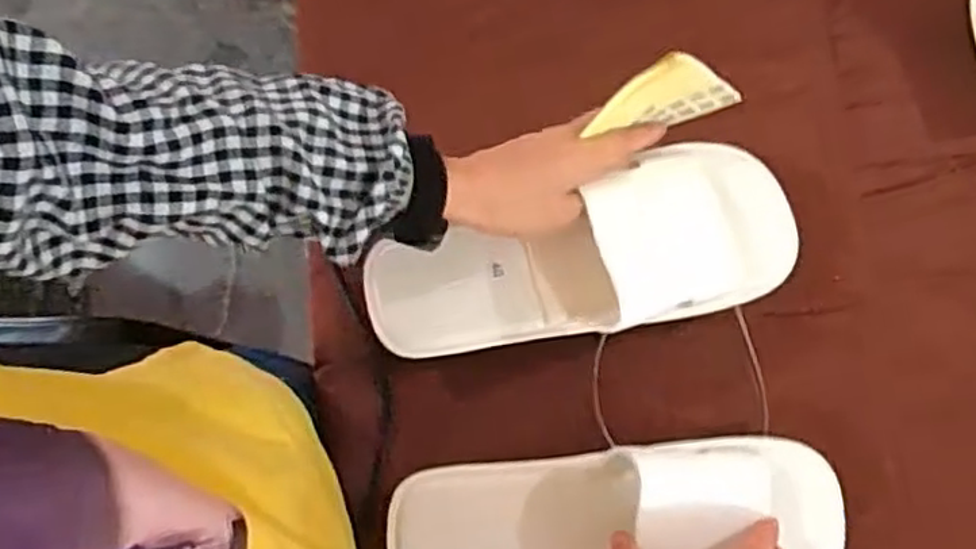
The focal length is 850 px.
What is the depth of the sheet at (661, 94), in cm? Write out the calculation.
Opposite edges: (581, 137), (734, 86)
Physical span across the line of sight ≈ 10.2 cm
Span in pixels = √((734 - 581)² + (137 - 86)²) = 161 px
Depth = focal length · physical span / span in pixels = 850 · 10.2 / 161 = 53.9 cm
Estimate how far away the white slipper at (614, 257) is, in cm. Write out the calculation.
Opposite edges: (367, 314), (787, 200)
Physical span across the line of sight ≈ 28.3 cm
Span in pixels = √((787 - 367)² + (314 - 200)²) = 435 px
Depth = focal length · physical span / span in pixels = 850 · 28.3 / 435 = 55.3 cm
